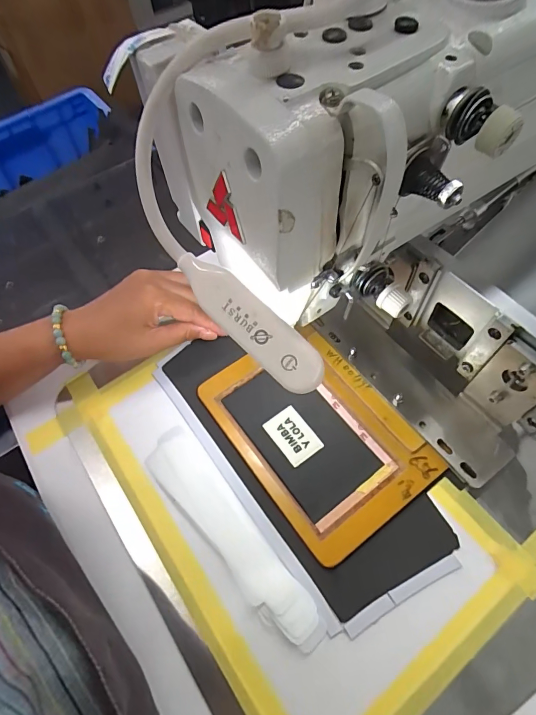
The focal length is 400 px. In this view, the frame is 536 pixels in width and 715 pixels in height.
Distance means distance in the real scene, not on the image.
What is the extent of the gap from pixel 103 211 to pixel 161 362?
238mm

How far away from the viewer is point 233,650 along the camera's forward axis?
0.939ft

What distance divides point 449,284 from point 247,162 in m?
0.210

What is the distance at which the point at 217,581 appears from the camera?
0.307 meters

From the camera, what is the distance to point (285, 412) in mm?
376

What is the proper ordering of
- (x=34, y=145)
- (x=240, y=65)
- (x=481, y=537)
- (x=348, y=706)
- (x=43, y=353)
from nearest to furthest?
(x=240, y=65), (x=348, y=706), (x=481, y=537), (x=43, y=353), (x=34, y=145)

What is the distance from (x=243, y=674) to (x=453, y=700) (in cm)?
14.3

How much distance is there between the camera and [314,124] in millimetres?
180

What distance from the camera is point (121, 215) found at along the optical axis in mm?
500

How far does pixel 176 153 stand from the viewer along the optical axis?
0.282m

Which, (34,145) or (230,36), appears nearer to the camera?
(230,36)

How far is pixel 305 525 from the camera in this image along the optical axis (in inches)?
12.82

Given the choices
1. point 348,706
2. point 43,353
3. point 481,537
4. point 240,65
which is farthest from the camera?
point 43,353

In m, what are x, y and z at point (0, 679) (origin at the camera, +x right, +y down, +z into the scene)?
(-0.130, 0.157, 0.190)

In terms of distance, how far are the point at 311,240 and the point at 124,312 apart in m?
0.193

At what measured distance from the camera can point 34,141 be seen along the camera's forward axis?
0.833 metres

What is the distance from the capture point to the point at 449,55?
19.7 cm

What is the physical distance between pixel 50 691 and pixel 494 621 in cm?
29.0

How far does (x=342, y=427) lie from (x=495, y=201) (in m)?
0.255

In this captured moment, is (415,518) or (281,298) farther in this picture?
(415,518)

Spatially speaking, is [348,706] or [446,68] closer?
[446,68]

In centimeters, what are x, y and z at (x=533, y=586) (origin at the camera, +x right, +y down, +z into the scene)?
(19.9, 17.2, 30.1)

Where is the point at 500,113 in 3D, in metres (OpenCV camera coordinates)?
(0.106, -0.112, 0.188)
